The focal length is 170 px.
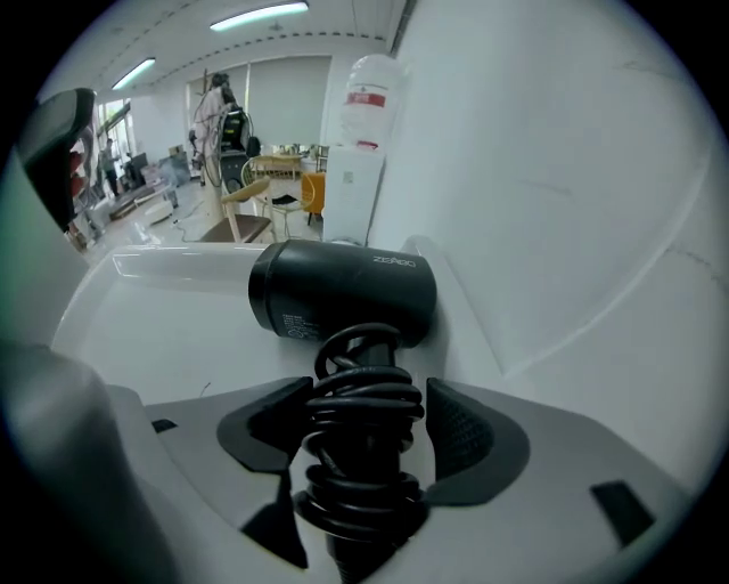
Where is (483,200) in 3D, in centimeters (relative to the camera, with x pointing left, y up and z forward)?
(-16.4, 12.8, 19.6)

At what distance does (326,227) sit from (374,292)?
42.84 inches

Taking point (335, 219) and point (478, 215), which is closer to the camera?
point (478, 215)

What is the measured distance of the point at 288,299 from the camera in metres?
0.157

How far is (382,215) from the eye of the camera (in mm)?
809

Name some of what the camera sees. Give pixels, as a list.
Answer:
- water dispenser (359, 147)
- cord-wrapped handle (361, 432)

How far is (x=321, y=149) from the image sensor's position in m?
3.455

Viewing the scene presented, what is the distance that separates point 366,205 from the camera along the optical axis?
98.1cm

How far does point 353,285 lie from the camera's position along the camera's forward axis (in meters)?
0.159

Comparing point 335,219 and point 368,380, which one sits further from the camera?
point 335,219

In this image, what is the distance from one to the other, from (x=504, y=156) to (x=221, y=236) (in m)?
1.098

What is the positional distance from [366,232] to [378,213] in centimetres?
23.3

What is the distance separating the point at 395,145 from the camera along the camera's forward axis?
2.128 feet

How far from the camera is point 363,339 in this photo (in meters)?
0.122

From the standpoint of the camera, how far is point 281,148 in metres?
3.319

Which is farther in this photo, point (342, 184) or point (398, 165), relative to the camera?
point (342, 184)

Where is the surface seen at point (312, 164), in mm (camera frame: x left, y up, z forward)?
(1303, 3123, 3569)

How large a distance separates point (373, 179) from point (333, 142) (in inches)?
153.47
